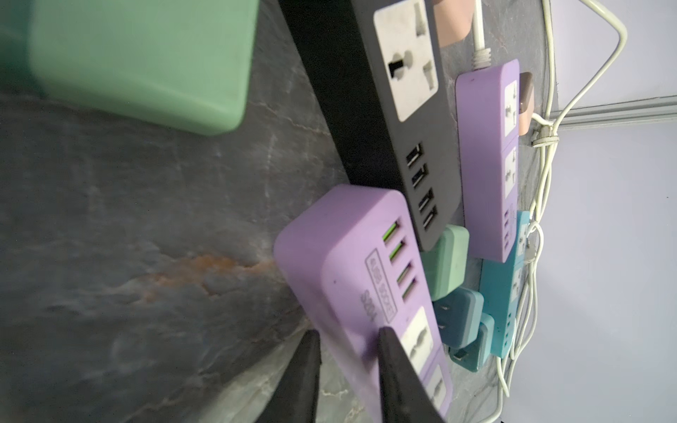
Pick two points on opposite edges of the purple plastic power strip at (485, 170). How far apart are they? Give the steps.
Real span ≈ 15.2 cm
Opposite edges: (485, 258), (487, 68)
Span in the image = √((487 - 485)² + (258 - 68)²) = 190 px
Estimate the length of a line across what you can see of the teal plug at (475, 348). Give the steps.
Real span ≈ 4.9 cm
Opposite edges: (461, 365), (494, 326)
Span in the image = √((494 - 461)² + (365 - 326)²) = 51 px
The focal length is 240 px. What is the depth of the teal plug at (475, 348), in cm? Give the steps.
Distance = focal length · real span / span in the image = 240 · 4.9 / 51 = 23.1 cm
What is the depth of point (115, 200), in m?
0.061
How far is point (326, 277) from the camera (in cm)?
7.4
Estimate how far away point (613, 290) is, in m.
0.500
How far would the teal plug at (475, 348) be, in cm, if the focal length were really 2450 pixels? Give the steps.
Distance = focal length · real span / span in the image = 2450 · 4.9 / 51 = 235.4 cm
